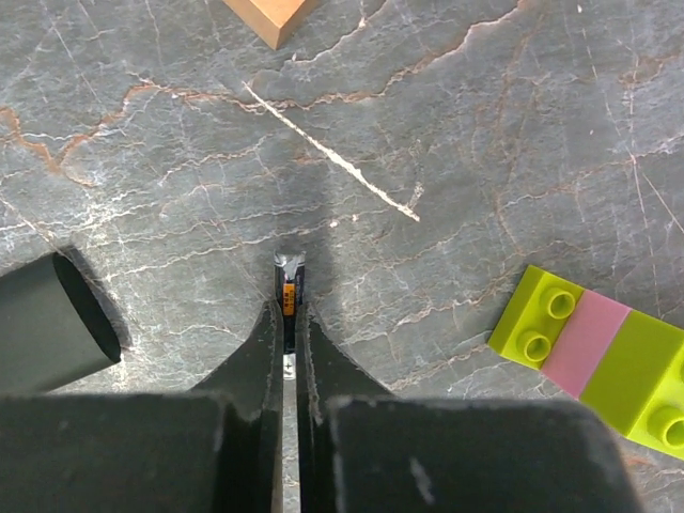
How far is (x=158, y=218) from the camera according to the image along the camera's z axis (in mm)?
139

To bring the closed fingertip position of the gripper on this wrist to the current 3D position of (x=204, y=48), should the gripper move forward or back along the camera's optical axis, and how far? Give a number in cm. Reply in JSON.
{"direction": "back", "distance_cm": 1.8}

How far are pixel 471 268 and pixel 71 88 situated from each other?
0.451 feet

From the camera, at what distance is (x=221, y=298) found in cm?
14.8

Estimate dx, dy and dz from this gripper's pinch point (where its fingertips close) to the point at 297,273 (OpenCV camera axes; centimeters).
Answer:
(0.2, -1.2, -0.4)

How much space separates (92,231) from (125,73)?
0.159 feet

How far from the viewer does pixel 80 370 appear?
13.6 cm

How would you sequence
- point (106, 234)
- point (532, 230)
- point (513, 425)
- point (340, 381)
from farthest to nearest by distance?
point (532, 230), point (106, 234), point (340, 381), point (513, 425)

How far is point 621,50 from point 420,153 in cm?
7.0

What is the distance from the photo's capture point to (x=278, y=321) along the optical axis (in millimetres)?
122

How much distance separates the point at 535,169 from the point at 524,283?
38 millimetres

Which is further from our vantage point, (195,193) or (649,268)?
(649,268)

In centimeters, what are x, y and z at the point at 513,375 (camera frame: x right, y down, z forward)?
(6.2, 4.3, 17.4)

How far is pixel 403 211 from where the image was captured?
0.499 ft

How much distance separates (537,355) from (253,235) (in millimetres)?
101

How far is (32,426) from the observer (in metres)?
0.030

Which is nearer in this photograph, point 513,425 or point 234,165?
point 513,425

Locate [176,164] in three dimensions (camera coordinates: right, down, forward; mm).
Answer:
(-50, -28, 136)

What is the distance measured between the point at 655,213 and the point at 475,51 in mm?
85

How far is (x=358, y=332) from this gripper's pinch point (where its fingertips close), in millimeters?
26

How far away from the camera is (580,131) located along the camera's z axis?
15.7 centimetres

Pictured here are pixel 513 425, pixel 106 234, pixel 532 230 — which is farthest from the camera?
pixel 532 230

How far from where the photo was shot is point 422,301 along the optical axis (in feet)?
0.527

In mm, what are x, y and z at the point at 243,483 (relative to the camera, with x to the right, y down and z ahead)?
(-10, 24, 48)

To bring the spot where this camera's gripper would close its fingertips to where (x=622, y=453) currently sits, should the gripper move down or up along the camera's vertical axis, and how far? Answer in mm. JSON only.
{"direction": "down", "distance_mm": 60}

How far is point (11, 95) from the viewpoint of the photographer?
0.123m

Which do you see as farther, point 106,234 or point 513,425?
point 106,234
